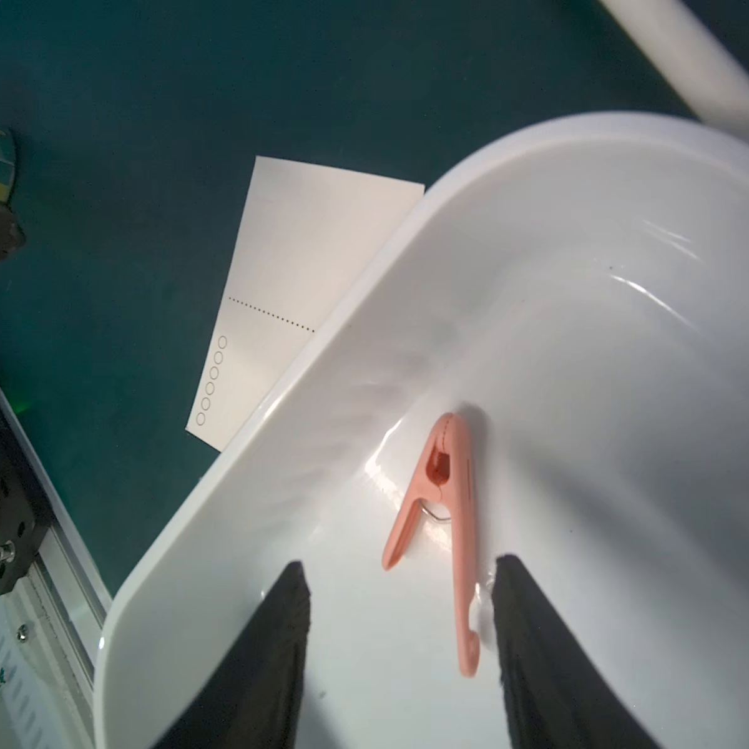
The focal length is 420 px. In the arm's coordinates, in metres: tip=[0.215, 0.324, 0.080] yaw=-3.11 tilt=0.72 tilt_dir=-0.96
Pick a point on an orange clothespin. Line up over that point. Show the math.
Orange clothespin: pixel (443, 479)
Going straight down, the gripper lands at: (461, 530)
Error right in the image ≈ -0.007 m
Error up in the image ≈ 0.015 m
Image right, in the arm's axes = (cos(yaw), sin(yaw)) = (cos(-3.11), sin(-3.11)) = (-1.000, -0.032)
Image up, in the arm's axes = (-sin(yaw), cos(yaw)) = (0.032, -1.000)
Move = error right × image right + error up × image up = -0.007 × (-1.000, -0.032) + 0.015 × (0.032, -1.000) = (0.007, -0.015) m
New position = tip + move = (0.215, 0.324) + (0.007, -0.015) = (0.222, 0.309) m
Length of the move = √(0.007² + (-0.015)²) = 0.017 m
Lined up before the move (within 0.02 m)? 0.017 < 0.02, so yes
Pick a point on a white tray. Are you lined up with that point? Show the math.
White tray: pixel (709, 354)
Going straight down, the gripper lands at: (461, 530)
Error right in the image ≈ 0.074 m
Error up in the image ≈ 0.054 m
Image right, in the arm's axes = (cos(yaw), sin(yaw)) = (cos(-3.11), sin(-3.11)) = (-1.000, -0.032)
Image up, in the arm's axes = (-sin(yaw), cos(yaw)) = (0.032, -1.000)
Move = error right × image right + error up × image up = 0.074 × (-1.000, -0.032) + 0.054 × (0.032, -1.000) = (-0.072, -0.056) m
New position = tip + move = (0.215, 0.324) + (-0.072, -0.056) = (0.143, 0.268) m
Length of the move = √((-0.072)² + (-0.056)²) = 0.091 m
Lined up (within 0.02 m)? 0.091 ≥ 0.02, so no
